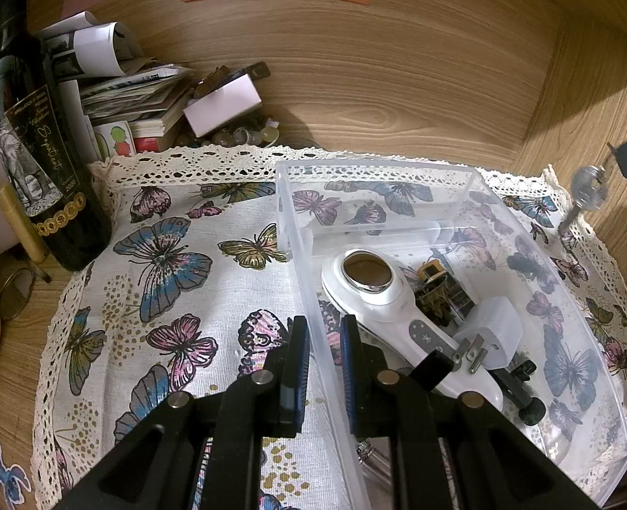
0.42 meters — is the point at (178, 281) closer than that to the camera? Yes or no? yes
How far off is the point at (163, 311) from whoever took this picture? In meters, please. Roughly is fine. Depth: 0.17 meters.
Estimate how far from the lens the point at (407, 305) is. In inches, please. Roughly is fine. Roughly 6 inches from the viewpoint.
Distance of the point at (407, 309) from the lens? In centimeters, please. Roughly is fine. It's about 15 centimeters away.
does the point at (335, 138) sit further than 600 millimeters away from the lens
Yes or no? no
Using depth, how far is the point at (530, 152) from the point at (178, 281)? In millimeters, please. 521 millimeters or so.
